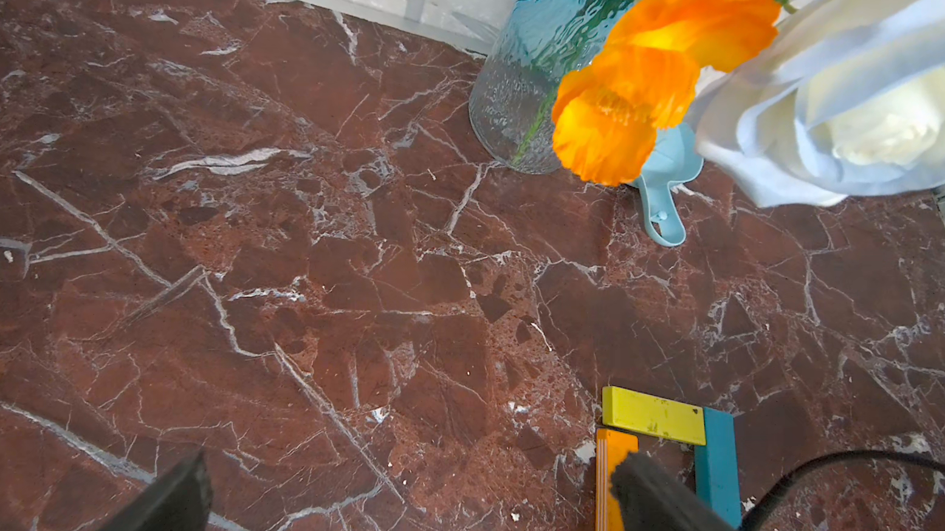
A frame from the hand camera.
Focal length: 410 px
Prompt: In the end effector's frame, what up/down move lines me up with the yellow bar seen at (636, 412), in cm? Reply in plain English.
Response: The up/down offset of the yellow bar seen at (636, 412) from the tool axis, in the gripper's own frame, is 18.1 centimetres down.

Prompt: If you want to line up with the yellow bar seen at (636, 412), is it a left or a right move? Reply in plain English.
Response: Right.

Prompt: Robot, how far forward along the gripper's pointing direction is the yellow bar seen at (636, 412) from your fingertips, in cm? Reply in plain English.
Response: 18.1 centimetres from the fingertips.

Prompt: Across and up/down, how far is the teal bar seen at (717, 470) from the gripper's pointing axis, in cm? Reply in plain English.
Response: In the end effector's frame, pointing the fingers straight at the teal bar seen at (717, 470) calls for a shift of 25.3 centimetres right and 22.2 centimetres down.

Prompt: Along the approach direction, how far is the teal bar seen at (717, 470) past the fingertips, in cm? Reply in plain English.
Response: Estimated 16.1 centimetres.

